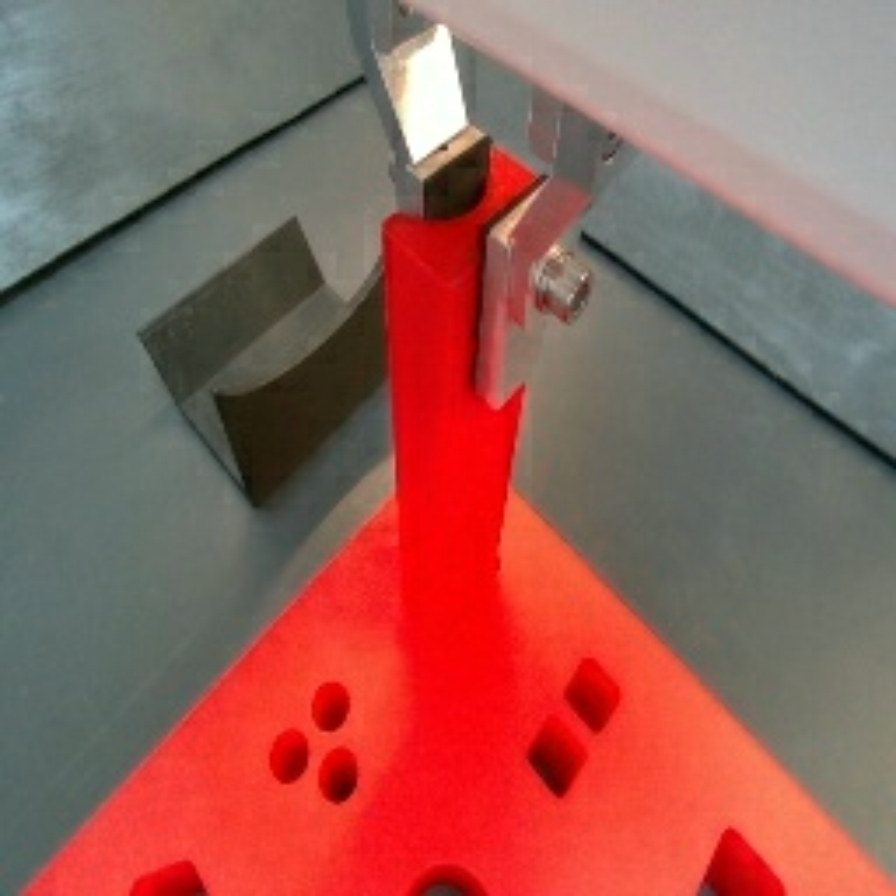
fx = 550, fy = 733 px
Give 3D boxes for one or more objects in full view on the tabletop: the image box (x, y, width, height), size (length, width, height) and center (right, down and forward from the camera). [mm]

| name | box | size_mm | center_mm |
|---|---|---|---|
| dark gray curved bracket | [140, 220, 245, 284] | [113, 106, 66] | [-107, -51, 327] |

